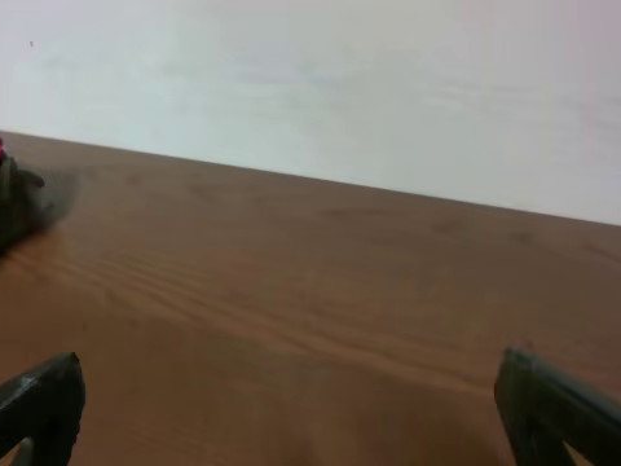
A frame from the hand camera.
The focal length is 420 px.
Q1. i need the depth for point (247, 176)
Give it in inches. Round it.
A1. 25 inches

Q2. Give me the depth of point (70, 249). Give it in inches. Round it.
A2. 17 inches

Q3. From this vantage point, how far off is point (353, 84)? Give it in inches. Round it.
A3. 22 inches

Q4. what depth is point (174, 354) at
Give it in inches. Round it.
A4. 13 inches

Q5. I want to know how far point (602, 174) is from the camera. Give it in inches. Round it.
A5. 21 inches

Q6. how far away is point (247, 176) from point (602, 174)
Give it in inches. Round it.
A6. 18 inches

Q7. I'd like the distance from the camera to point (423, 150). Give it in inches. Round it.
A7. 23 inches

